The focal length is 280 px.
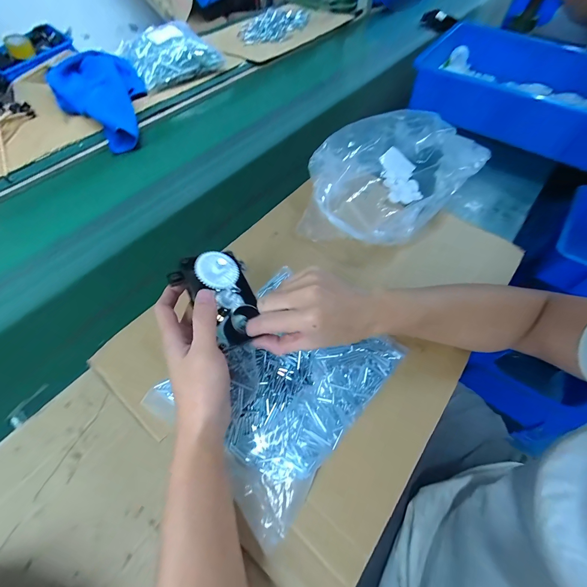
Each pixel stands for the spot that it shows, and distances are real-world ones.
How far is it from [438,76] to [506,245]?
0.372 metres

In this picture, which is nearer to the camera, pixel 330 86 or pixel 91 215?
pixel 91 215

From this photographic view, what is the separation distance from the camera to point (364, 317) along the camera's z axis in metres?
0.268

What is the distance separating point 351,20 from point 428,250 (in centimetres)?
95.8

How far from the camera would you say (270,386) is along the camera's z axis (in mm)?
303

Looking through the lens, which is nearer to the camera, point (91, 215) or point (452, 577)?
point (452, 577)

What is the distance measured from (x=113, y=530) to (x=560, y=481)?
38.7 centimetres

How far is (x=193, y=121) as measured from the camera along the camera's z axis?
0.679 m

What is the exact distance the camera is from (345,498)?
28.4cm

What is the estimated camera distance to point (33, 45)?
5.081 feet

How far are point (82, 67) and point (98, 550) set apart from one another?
964 mm

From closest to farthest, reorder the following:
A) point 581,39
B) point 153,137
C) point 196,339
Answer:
point 196,339 → point 153,137 → point 581,39

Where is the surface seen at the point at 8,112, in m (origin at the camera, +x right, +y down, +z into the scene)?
(-0.640, -0.407, 0.634)

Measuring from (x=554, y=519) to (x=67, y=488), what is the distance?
423 mm

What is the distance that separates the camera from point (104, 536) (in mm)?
255

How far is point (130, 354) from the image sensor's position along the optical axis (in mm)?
336

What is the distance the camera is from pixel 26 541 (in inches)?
9.90

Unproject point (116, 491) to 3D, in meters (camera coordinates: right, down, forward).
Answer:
(-0.173, 0.193, 0.274)

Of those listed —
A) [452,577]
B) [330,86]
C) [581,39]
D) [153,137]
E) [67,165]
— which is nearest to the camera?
[452,577]

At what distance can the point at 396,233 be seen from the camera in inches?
15.92

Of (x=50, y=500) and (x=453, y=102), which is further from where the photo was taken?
(x=453, y=102)

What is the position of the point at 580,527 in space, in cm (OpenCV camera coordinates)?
(20.7, 16.8, 20.3)

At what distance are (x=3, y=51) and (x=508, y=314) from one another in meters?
2.528
